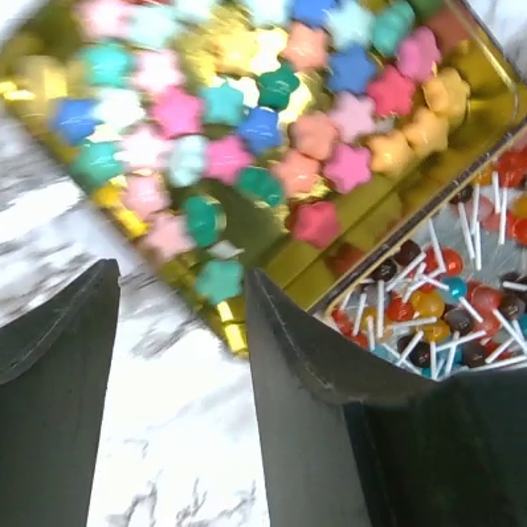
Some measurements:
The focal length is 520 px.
How far away is the gold tin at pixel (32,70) from the hand's fingertips?
[A] 54cm
[B] 14cm
[C] 28cm
[B] 14cm
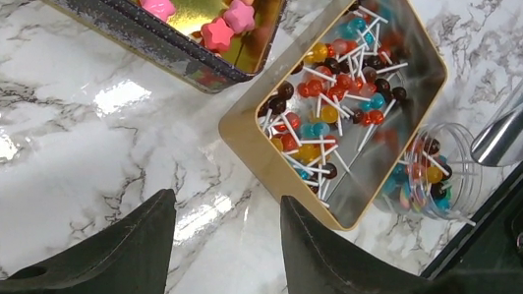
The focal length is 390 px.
How far away is the gold tin at pixel (424,77) from the hand's fingertips?
[A] 29cm
[B] 44cm
[C] 12cm
[D] 19cm
[A] 29cm
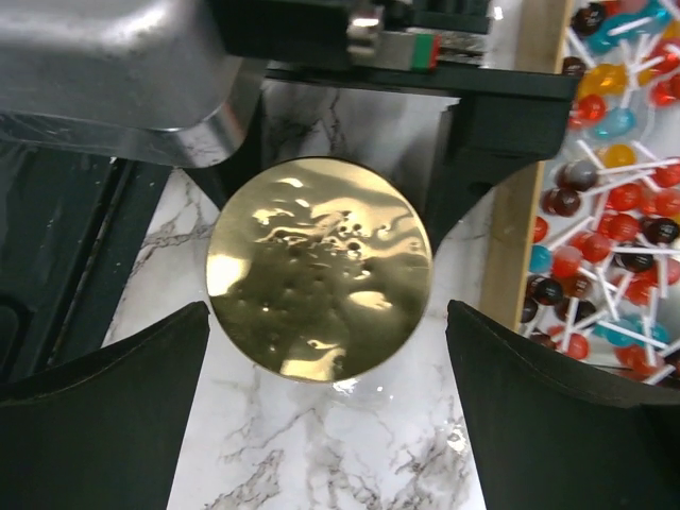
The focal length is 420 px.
How far away is the round gold lid from the hand's fingertips (centimeters)? Roughly is fine.
2cm
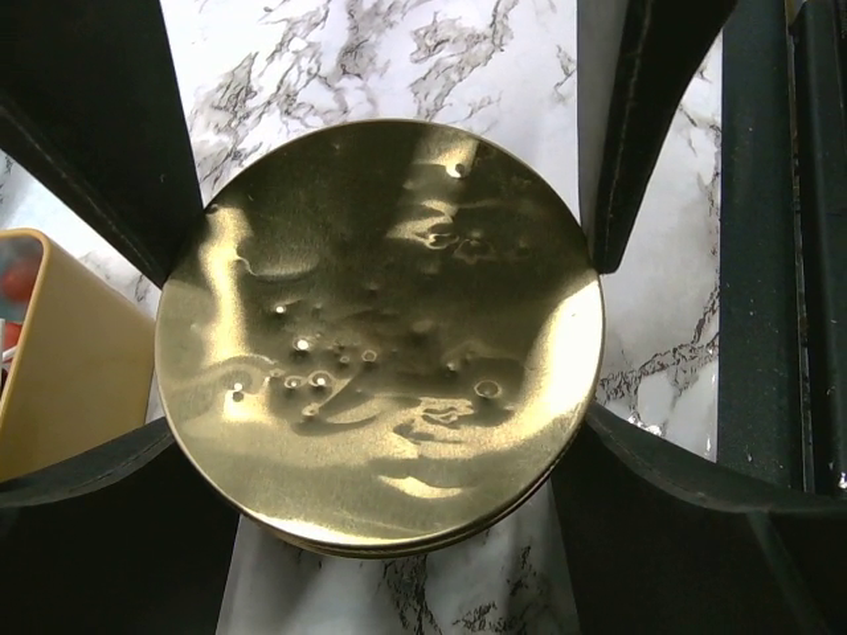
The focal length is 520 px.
How far away is the round gold lid from the hand's fingertips?
[A] 4cm
[B] 6cm
[C] 9cm
[B] 6cm
